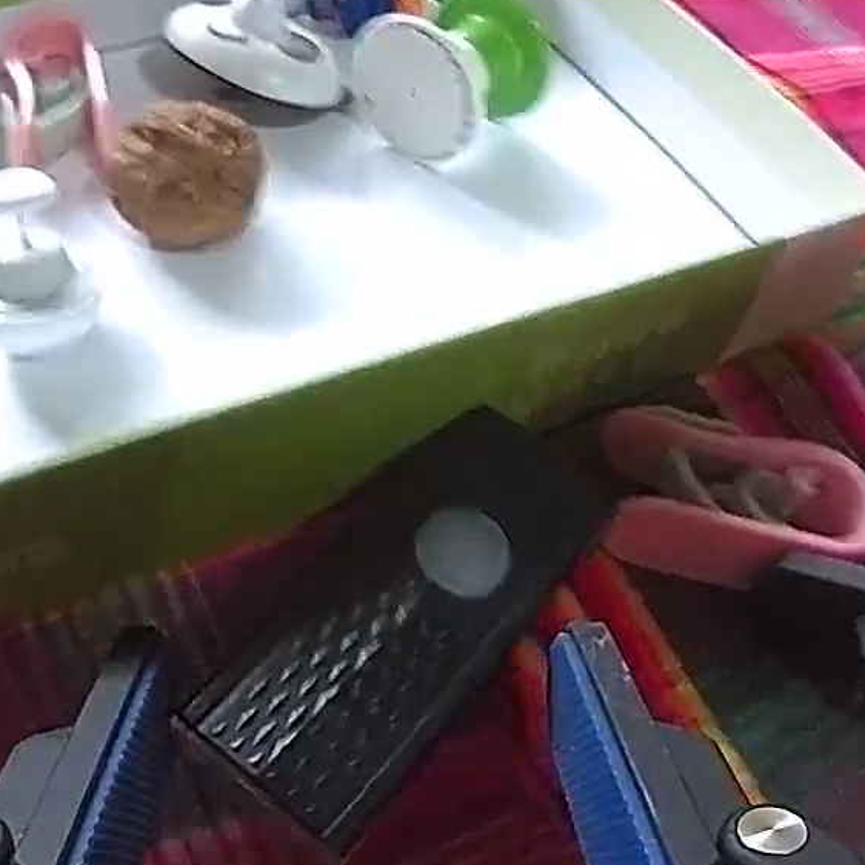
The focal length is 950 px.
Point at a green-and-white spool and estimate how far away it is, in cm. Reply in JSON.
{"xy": [442, 79], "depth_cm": 18.6}
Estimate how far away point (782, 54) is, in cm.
26.6
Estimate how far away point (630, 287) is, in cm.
13.7
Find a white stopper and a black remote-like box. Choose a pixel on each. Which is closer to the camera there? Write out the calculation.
White stopper: at (26, 287), depth ~ 15.1 cm
Black remote-like box: at (396, 631), depth ~ 11.9 cm
Depths: 11.9 < 15.1
Closer to the camera: black remote-like box
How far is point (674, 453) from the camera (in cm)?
15.0
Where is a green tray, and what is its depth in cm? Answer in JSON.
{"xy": [88, 500], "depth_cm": 11.7}
